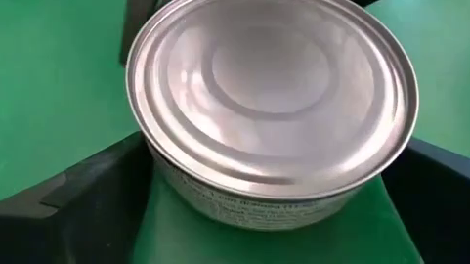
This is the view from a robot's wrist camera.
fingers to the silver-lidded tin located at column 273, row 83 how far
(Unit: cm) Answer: Around 3.0 centimeters.
